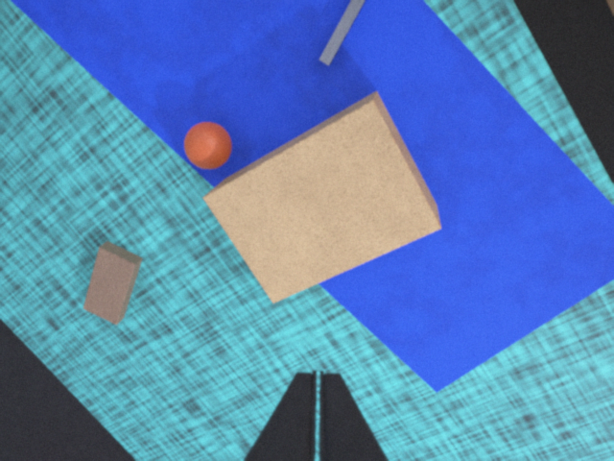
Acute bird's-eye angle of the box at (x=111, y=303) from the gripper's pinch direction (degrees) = 67
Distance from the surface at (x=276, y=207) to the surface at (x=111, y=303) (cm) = 23.5
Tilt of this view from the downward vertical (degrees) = 25
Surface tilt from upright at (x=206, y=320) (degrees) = 90
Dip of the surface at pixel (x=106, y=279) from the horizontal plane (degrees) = 0
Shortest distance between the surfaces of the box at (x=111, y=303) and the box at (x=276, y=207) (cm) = 12.7
